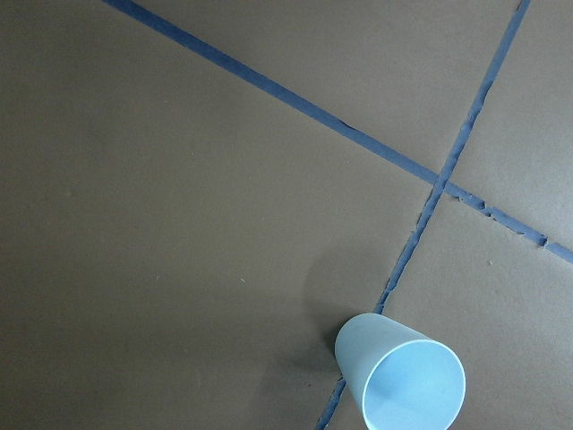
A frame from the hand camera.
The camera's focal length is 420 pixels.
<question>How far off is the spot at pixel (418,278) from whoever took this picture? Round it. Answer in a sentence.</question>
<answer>The depth of the spot at pixel (418,278) is 36 centimetres.</answer>
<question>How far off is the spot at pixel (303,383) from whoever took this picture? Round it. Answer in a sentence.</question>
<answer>The depth of the spot at pixel (303,383) is 35 centimetres.</answer>
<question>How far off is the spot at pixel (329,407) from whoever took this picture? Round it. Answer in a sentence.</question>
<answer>The depth of the spot at pixel (329,407) is 36 centimetres.</answer>
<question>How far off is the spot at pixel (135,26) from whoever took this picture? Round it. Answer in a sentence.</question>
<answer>The depth of the spot at pixel (135,26) is 29 centimetres.</answer>
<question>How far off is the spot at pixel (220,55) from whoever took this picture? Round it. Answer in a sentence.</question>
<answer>The depth of the spot at pixel (220,55) is 31 centimetres.</answer>
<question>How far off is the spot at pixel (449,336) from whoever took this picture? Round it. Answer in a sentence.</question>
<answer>The depth of the spot at pixel (449,336) is 38 centimetres.</answer>
